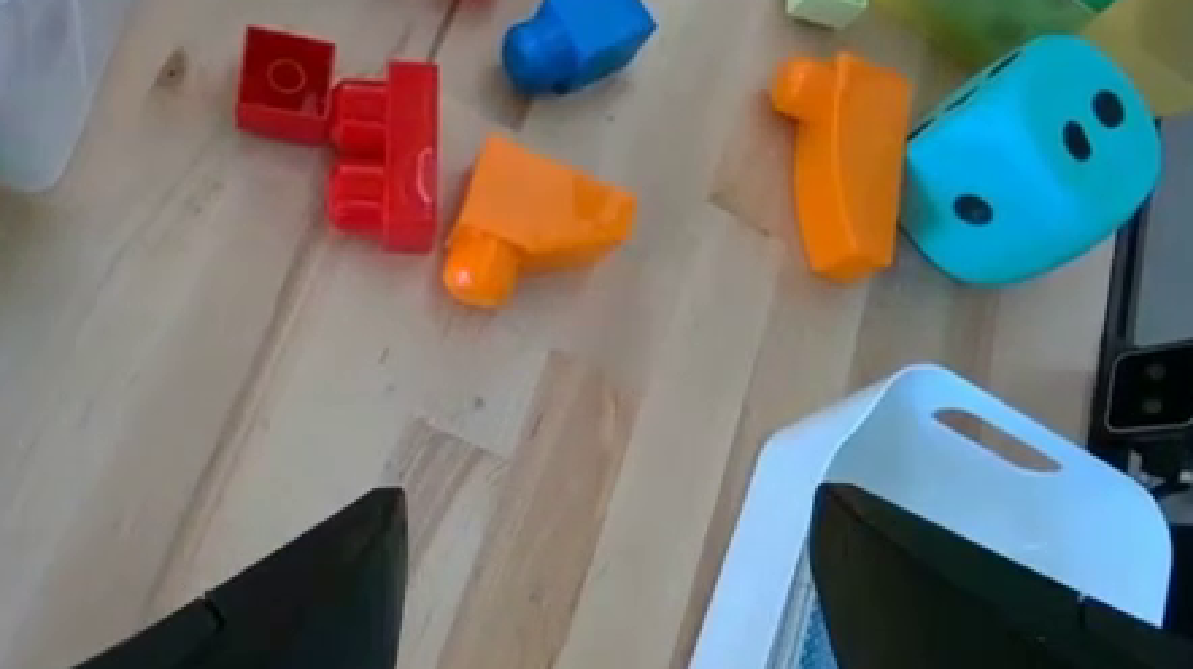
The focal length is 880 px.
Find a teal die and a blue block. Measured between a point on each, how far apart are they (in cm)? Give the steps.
Teal die: at (1029, 157), depth ≈ 35.1 cm
Blue block: at (573, 31), depth ≈ 34.4 cm
Gap in the image plane ≈ 19.1 cm
Depth gap = 35.1 - 34.4 = 0.7 cm
Distance = sqrt(gap in the image plane^2 + depth gap^2) = sqrt(19.1^2 + 0.7^2) = 19.1 cm
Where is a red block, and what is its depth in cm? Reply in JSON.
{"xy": [384, 152], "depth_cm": 32.3}
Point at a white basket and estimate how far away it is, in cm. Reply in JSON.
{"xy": [905, 446], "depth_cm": 35.4}
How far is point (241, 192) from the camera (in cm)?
32.0
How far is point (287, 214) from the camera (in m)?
0.324
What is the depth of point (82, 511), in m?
0.283
